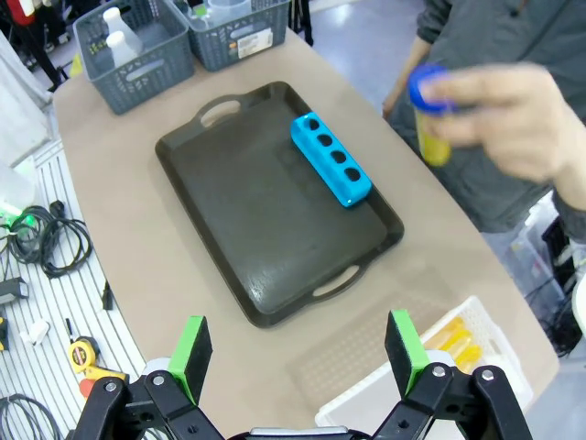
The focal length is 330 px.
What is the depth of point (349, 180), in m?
0.532
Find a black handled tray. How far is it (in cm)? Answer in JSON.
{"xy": [248, 230], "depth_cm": 53.6}
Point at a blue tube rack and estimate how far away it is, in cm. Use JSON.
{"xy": [331, 159], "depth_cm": 53.9}
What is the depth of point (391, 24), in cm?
206.0
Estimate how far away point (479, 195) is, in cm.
57.2
